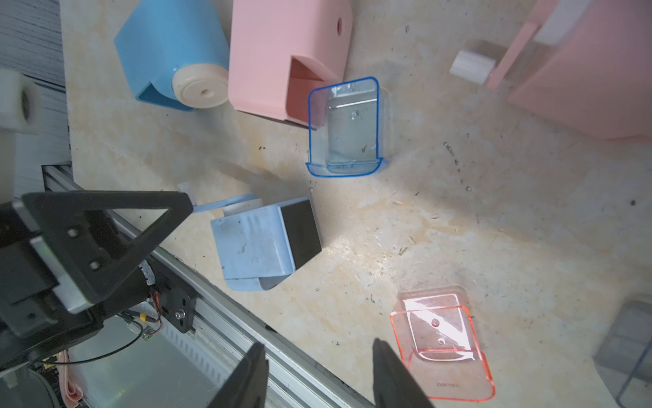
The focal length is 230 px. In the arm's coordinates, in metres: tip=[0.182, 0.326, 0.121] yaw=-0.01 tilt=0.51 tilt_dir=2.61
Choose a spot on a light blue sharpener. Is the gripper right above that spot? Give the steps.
Light blue sharpener: at (266, 237)
Where the gripper would land: (379, 256)
Error right in the image ≈ -0.073 m
Error up in the image ≈ 0.020 m
Image right, in the arm's axes = (cos(yaw), sin(yaw)) = (cos(-0.01), sin(-0.01)) = (1.000, -0.010)
Image up, in the arm's axes = (-sin(yaw), cos(yaw)) = (0.010, 1.000)
Move = error right × image right + error up × image up = -0.073 × (1.000, -0.010) + 0.020 × (0.010, 1.000) = (-0.073, 0.021) m
Goal = tip + move = (0.182, 0.326) + (-0.073, 0.021) = (0.109, 0.347) m
Length of the move = √((-0.073)² + 0.021²) = 0.076 m
Lined up (within 0.02 m)? 0.076 ≥ 0.02, so no
